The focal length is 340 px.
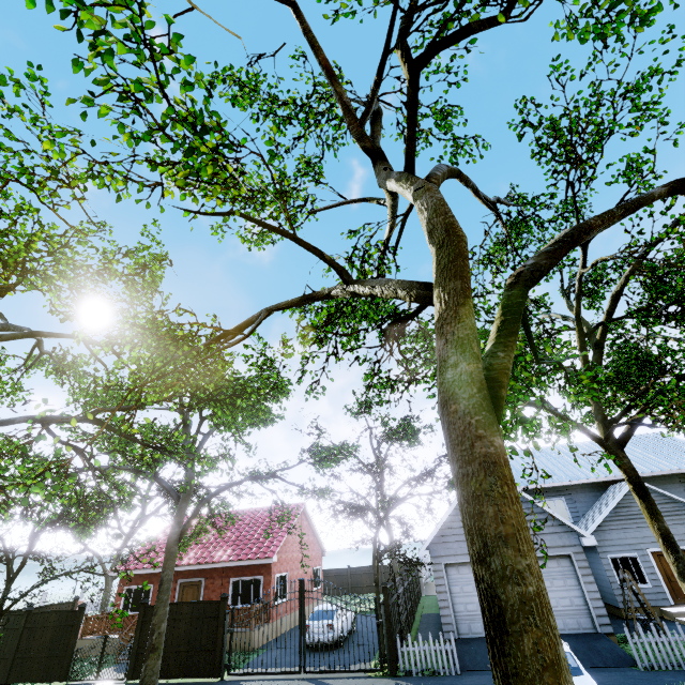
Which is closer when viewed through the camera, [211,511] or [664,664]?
[664,664]

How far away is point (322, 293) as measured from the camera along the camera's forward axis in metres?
6.17

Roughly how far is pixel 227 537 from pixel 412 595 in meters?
12.5

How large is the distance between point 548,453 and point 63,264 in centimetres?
3019

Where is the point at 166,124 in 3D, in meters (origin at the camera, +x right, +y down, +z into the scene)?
(-2.08, -2.58, 4.05)

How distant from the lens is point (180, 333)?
6918 millimetres

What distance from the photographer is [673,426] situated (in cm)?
890

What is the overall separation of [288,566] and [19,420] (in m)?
18.7

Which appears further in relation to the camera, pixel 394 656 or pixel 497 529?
pixel 394 656

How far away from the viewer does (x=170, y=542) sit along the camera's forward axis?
13383 millimetres

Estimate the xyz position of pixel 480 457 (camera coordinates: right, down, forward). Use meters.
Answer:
(1.04, 0.87, 2.59)

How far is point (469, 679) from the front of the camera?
36.2 ft

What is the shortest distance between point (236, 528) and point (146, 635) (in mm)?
8959

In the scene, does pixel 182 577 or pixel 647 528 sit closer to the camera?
pixel 647 528

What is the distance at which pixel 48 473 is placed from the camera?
5.21m

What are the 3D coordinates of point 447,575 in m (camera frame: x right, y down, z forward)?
(4.44, 9.81, 14.43)

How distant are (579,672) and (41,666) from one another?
20442mm

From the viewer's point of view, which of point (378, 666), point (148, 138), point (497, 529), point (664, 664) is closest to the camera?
point (497, 529)

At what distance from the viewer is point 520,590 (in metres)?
2.18

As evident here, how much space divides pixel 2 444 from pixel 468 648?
908 inches

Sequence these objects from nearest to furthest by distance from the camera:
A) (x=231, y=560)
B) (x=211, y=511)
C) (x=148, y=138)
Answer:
(x=148, y=138) < (x=211, y=511) < (x=231, y=560)

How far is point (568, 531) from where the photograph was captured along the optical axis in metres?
14.1

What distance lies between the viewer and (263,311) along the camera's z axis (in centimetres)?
727
